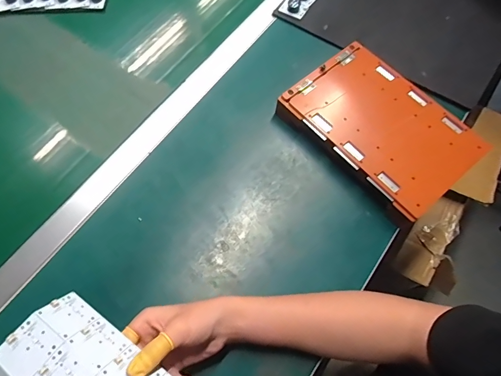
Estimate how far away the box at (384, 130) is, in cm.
52.2
